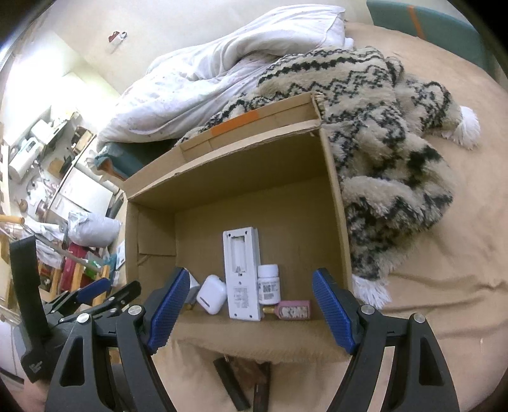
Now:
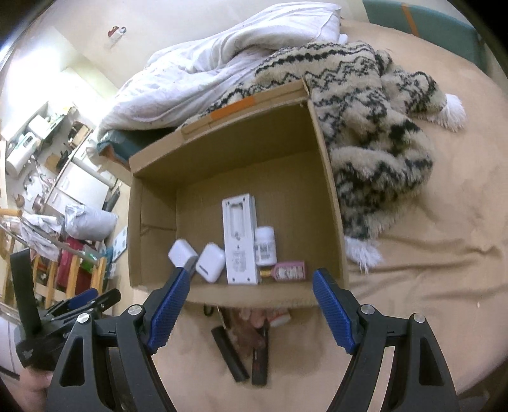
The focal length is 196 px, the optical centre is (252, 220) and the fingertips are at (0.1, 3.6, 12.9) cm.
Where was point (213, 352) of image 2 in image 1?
[214, 381]
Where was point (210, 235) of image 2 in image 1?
[211, 267]
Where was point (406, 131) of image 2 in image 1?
[426, 160]
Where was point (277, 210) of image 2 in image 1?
[282, 245]
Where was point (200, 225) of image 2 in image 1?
[200, 255]
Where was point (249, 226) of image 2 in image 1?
[251, 262]
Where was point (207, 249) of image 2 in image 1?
[208, 281]
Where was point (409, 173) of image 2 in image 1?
[428, 212]
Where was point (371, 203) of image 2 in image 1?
[384, 239]
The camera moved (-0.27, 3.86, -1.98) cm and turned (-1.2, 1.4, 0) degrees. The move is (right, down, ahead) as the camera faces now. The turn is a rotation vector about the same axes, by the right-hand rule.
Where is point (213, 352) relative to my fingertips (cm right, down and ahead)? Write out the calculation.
Match in image 1: (214, 381)
Lens distortion: too large to triangulate
Estimated depth ≈ 22.9 cm
Right of the camera ≈ -5.7 cm
Down from the camera ≈ 19.0 cm
Offset = (right, down, depth) - fingertips = (-5.7, 19.0, 22.9) - (0.1, 3.6, 12.9) = (-5.8, 15.4, 10.0) cm
Between the fingers? no
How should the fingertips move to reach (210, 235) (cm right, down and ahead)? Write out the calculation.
Match in image 1: (211, 267)
Lens distortion: small
With the camera's turn undone = (211, 267) rotated by (1.2, -1.4, 0) degrees = (206, 263)
Parallax in y = 263 - 235 = 28 px
Pixels from centre = 263 - 220 = 43 px
Depth = (focal length · move down - pixels from centre · move ahead) / parallax = (196 · 3.86 - 43 · (-1.98)) / 28 = (756.56 - (-85.14)) / 28 = 841.7 / 28 = 30.1 cm
Right of the camera ≈ -6.6 cm
Down from the camera ≈ 2.5 cm
Offset = (right, down, depth) - fingertips = (-6.6, 2.5, 30.1) - (0.1, 3.6, 12.9) = (-6.7, -1.1, 17.2) cm
Between the fingers? no
